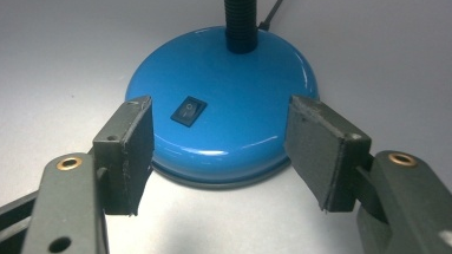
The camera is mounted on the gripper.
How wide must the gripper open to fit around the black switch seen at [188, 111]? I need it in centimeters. I'd estimate 1.9 centimeters.
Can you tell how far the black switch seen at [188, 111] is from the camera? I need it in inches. 6.4 inches from the camera.
